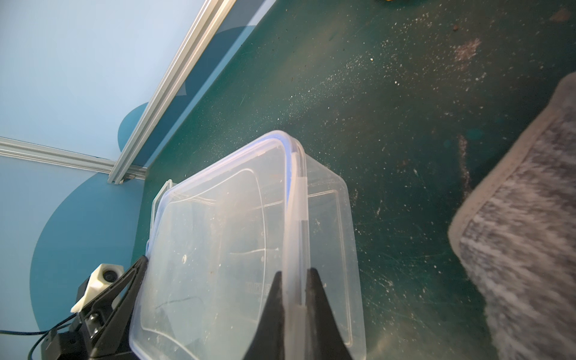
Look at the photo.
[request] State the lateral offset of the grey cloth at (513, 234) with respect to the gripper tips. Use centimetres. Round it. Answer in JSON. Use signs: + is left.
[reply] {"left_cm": -10}
